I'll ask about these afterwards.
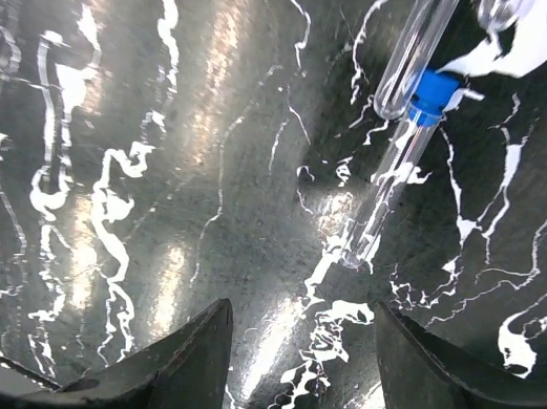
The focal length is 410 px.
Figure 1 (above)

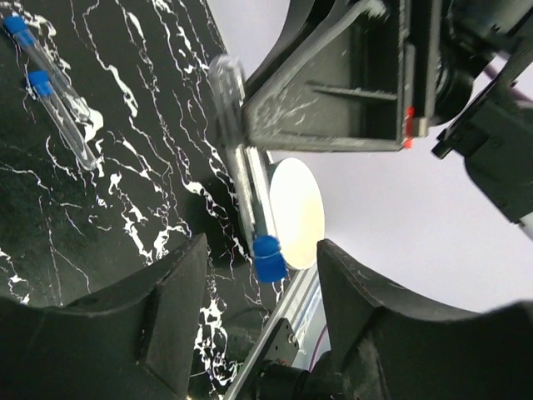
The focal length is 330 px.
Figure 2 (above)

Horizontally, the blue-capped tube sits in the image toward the left.
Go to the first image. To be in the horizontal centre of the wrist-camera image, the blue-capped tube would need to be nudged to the left.
